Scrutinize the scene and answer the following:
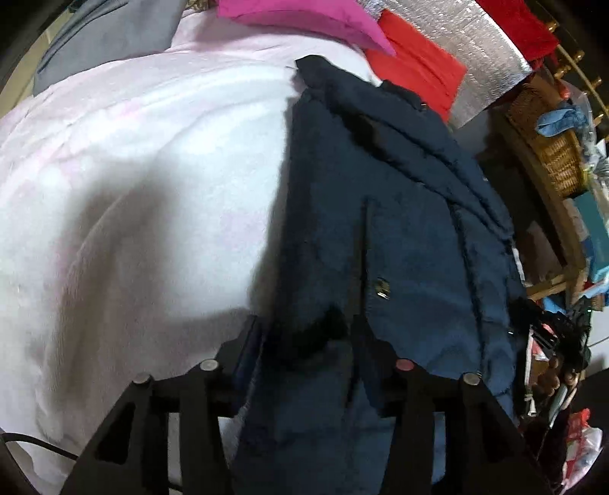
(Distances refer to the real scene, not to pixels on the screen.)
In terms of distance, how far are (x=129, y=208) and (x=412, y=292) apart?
0.715 ft

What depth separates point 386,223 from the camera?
185 millimetres

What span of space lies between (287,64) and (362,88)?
0.742 ft

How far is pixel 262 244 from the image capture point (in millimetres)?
163

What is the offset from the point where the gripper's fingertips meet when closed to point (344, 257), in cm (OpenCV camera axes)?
(2.6, -3.7, 2.1)

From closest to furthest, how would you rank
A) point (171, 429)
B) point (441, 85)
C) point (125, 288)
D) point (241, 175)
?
point (171, 429), point (125, 288), point (241, 175), point (441, 85)

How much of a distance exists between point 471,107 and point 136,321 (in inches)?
49.36

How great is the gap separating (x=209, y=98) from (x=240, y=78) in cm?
7.8

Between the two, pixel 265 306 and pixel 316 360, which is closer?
pixel 316 360

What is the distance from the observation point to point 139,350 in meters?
0.104

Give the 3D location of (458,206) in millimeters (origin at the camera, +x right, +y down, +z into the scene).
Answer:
(193, -67, 241)

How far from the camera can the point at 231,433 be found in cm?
10.6

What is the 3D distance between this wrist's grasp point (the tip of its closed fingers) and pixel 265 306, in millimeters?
31

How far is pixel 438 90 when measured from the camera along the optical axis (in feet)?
1.870

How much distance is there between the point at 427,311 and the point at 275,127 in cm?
22.4

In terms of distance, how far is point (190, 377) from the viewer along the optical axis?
0.210 feet

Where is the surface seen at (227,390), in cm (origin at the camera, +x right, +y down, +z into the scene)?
(-2.5, 4.3, 6.5)

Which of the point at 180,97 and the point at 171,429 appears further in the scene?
the point at 180,97

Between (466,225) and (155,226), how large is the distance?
311 millimetres

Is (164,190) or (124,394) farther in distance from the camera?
(164,190)

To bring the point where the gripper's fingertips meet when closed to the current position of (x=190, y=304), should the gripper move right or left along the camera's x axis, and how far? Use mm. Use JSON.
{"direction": "left", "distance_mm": 68}

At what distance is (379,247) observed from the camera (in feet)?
0.557

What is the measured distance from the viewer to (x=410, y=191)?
0.712 feet

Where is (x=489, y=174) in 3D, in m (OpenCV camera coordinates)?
(0.998, -0.462, 0.901)

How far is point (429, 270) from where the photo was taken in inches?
7.25

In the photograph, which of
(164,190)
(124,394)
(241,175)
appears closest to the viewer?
(124,394)

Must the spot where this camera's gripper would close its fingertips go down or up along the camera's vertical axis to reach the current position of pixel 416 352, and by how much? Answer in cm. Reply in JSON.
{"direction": "down", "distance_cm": 3.0}
